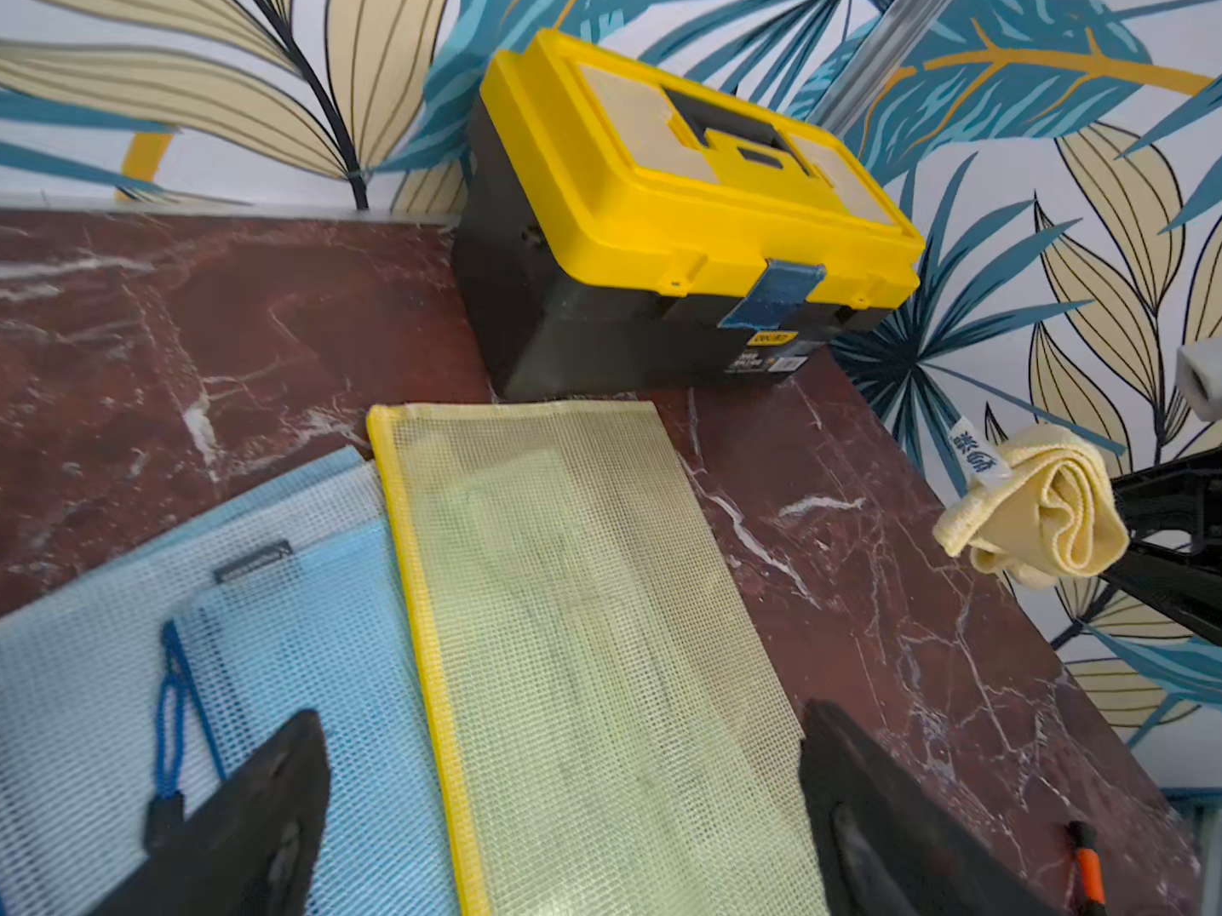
The pale yellow cloth measures 2.3 inches across.
Measured from the camera, the pale yellow cloth is 10.0 inches away.
